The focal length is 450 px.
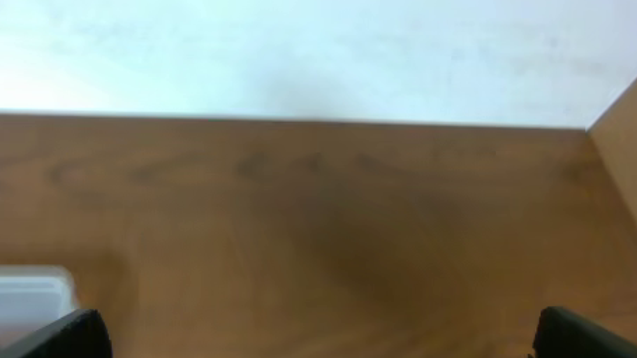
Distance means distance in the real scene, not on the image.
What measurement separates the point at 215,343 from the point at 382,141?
0.36m

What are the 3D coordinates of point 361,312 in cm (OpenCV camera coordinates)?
(4.8, 15.0, 51.1)

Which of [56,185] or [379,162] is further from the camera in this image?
[379,162]

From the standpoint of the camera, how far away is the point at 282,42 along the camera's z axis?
55.2cm

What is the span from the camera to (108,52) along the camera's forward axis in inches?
21.41

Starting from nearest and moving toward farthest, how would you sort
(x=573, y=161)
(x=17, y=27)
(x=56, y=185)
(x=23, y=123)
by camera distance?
(x=17, y=27), (x=56, y=185), (x=23, y=123), (x=573, y=161)

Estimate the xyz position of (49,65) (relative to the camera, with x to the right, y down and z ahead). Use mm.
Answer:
(-332, -141, 552)

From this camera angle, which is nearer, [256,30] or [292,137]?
[256,30]

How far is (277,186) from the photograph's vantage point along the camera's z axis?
23.48 inches

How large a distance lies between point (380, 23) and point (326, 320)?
351 mm

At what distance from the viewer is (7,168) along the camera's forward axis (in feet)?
1.85

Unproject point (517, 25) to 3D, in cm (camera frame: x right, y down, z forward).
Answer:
(24.6, -18.9, 55.9)

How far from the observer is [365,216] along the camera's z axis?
58.6 cm

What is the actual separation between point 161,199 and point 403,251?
1.011 ft

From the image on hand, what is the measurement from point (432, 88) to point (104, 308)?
0.49 m

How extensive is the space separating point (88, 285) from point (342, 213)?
30.7 cm

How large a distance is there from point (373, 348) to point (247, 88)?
361mm

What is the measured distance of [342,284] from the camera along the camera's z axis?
1.731 ft

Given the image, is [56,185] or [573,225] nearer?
[56,185]

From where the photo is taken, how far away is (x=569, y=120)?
71.2 cm

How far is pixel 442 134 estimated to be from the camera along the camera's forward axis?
0.69 metres

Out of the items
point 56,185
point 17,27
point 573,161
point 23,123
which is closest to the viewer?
point 17,27

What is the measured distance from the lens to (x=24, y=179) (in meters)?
0.56
